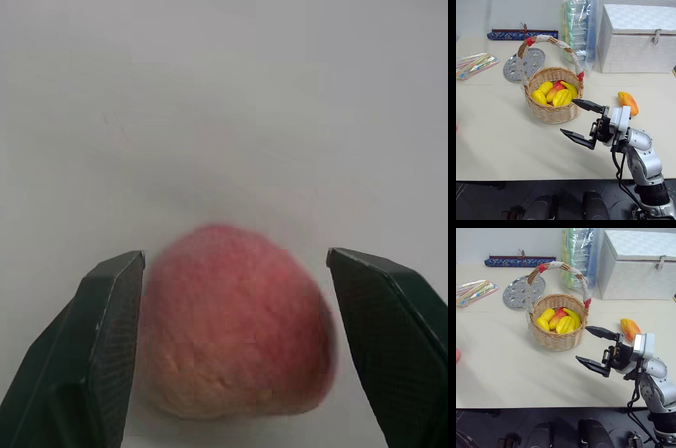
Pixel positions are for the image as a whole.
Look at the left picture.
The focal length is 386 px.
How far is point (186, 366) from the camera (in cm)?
8.5
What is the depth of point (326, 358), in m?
0.09
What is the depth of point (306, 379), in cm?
8.1
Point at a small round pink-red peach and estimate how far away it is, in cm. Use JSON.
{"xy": [235, 322], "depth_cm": 8.5}
